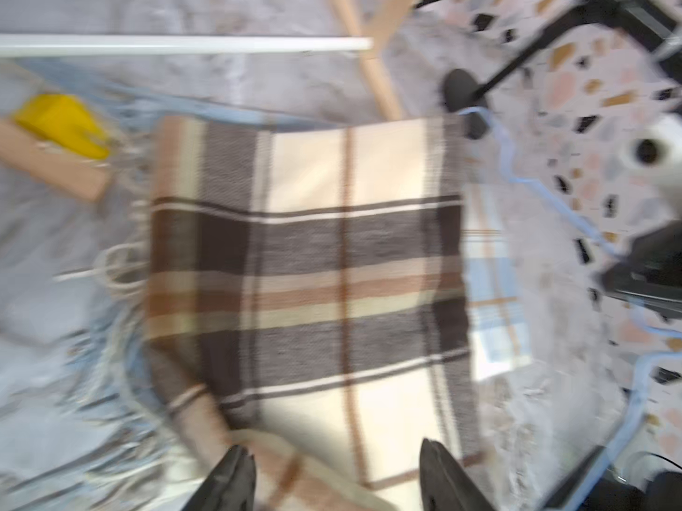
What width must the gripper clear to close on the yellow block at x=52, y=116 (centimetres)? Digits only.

3.4

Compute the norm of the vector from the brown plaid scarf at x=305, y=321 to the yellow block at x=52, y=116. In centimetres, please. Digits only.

21.9

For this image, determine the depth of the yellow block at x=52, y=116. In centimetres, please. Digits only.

21.4

